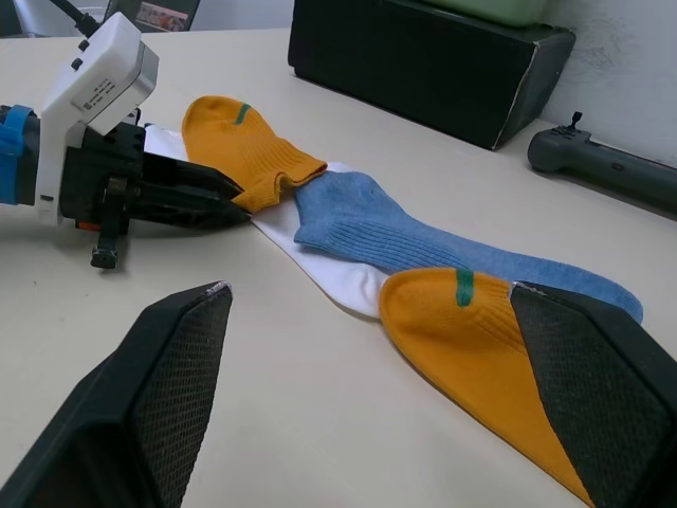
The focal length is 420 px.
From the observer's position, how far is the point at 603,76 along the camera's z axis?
0.53m

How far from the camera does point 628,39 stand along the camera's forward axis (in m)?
0.50

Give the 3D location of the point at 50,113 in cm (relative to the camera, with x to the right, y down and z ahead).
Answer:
(-13.1, -6.5, 18.6)

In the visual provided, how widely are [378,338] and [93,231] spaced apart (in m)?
0.18

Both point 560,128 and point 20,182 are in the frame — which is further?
point 560,128

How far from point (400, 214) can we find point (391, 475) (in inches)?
7.09

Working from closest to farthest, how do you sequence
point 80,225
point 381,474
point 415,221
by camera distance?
1. point 381,474
2. point 80,225
3. point 415,221

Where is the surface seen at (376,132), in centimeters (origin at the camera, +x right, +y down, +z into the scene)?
(4.2, -13.2, 44.7)

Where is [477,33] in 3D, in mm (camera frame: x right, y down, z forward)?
(143, -225, 413)

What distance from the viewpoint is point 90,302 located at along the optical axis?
0.21m

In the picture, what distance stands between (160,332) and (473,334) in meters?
0.17

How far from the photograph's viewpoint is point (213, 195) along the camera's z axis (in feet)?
0.86

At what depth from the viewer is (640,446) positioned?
0.06 meters

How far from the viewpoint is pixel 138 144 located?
0.23 meters

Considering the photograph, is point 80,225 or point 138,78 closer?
point 138,78

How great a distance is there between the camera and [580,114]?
43.4cm

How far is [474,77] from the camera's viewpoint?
0.43m

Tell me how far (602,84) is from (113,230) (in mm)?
600

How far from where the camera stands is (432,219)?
318 mm

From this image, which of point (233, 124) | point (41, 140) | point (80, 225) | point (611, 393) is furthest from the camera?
point (233, 124)

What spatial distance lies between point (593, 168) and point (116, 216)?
16.40 inches

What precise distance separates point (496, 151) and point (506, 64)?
0.301 ft

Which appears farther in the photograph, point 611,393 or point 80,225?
point 80,225
